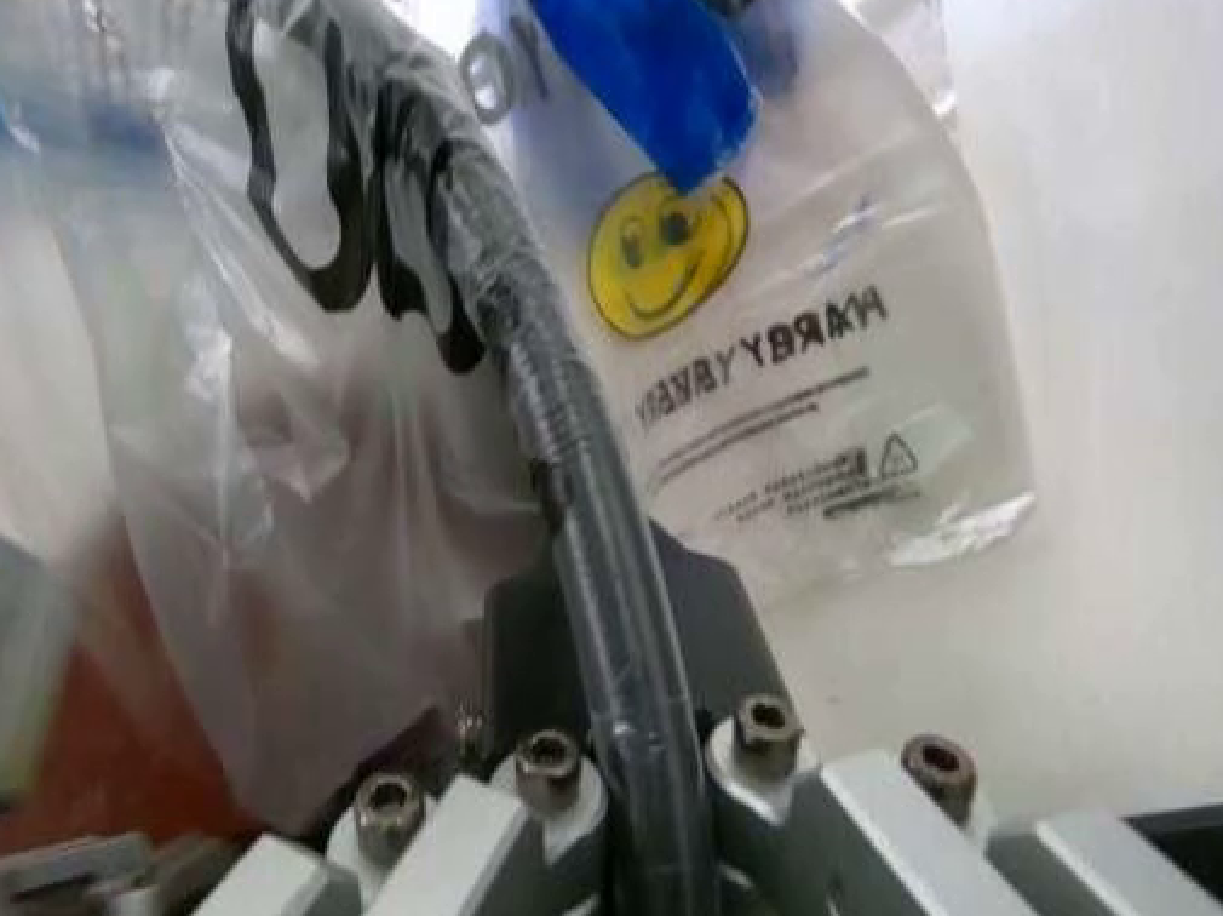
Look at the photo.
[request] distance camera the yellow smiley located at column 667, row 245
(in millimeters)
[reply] Roughly 405 mm
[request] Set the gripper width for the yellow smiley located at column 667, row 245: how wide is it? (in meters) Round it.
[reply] Roughly 0.09 m
